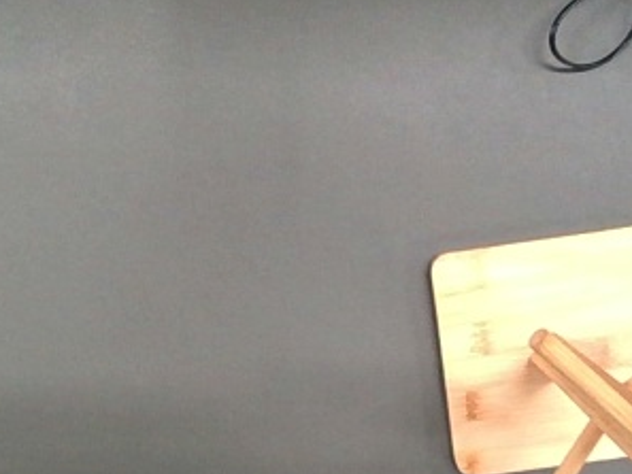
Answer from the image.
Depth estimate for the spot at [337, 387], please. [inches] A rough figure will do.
Around 23 in
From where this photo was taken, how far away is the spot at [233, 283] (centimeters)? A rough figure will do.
Around 57 cm
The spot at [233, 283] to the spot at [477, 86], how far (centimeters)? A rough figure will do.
Around 21 cm
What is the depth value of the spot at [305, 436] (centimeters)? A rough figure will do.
Around 58 cm
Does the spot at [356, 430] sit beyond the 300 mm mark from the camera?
Yes
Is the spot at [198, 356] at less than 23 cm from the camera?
No
